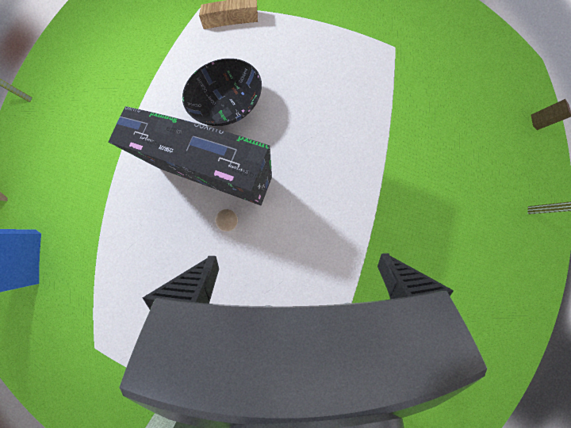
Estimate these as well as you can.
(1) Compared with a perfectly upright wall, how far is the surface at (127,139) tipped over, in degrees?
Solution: 90
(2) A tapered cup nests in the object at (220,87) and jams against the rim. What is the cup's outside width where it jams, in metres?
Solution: 0.15
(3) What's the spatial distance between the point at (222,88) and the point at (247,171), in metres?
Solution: 0.30
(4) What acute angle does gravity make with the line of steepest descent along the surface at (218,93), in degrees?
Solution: 89
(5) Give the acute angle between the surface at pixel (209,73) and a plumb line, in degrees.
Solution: 24
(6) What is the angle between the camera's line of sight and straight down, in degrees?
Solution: 4
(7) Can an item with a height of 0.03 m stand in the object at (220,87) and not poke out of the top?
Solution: Yes
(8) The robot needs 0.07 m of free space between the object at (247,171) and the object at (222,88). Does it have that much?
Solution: No
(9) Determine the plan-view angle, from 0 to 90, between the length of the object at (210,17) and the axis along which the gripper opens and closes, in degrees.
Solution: 5
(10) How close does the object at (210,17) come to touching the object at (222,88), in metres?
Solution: 0.18
